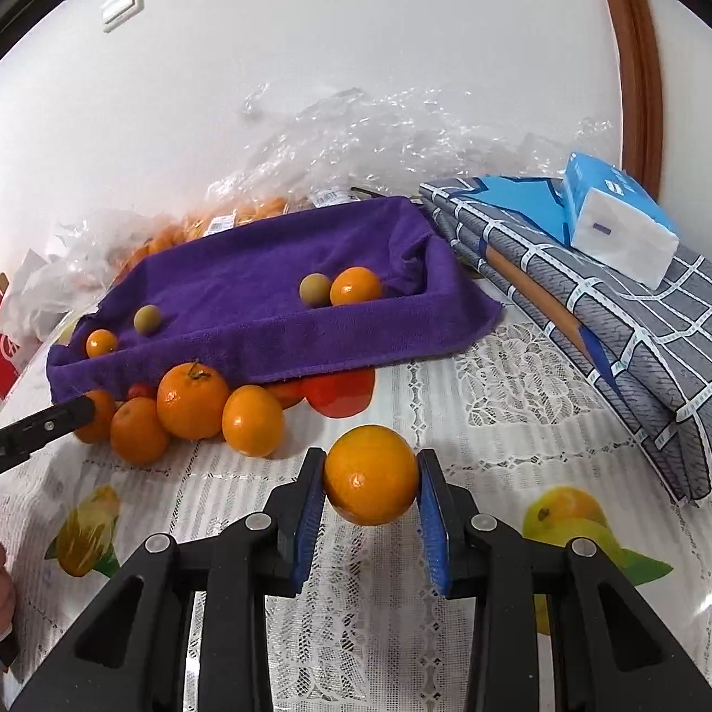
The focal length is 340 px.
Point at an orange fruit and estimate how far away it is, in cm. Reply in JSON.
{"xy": [372, 473], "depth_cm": 10.1}
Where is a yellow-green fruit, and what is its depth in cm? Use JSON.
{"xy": [563, 503], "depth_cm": 11.9}
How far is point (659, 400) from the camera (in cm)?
11.0
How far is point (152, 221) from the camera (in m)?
0.40
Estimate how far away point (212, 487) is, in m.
0.15
